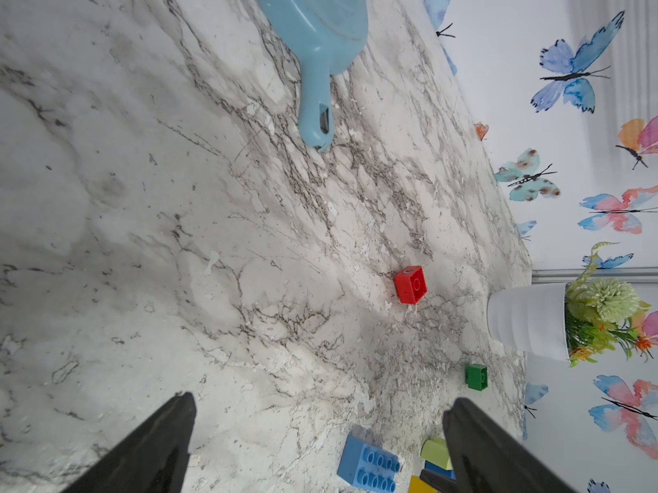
Please compute the straight-line distance between the red brick at pixel (410, 285) and the small green brick at pixel (476, 377). In cm, please. Answer: around 24.4 centimeters
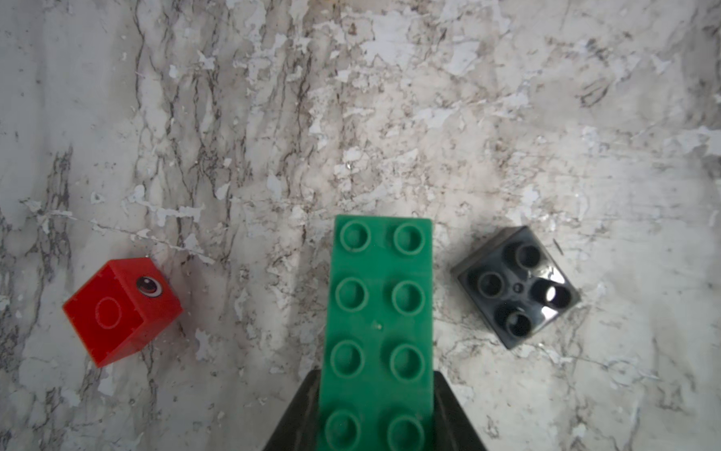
Please compute the straight-line distance between the long green lego brick at pixel (375, 336) and point (131, 299). In cm, please. Answer: around 11.0 centimeters
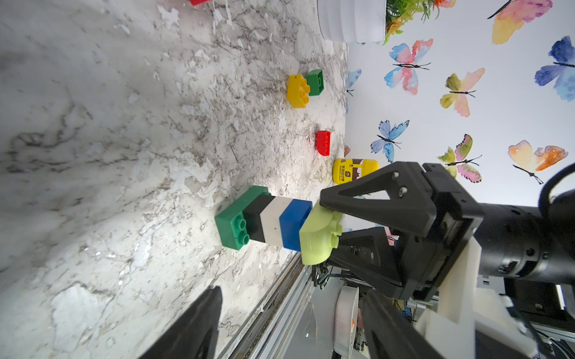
Please compute the straight-line distance between point (329, 318) and the red curved brick at pixel (322, 143). In cm, please. Answer: around 60.6 centimeters
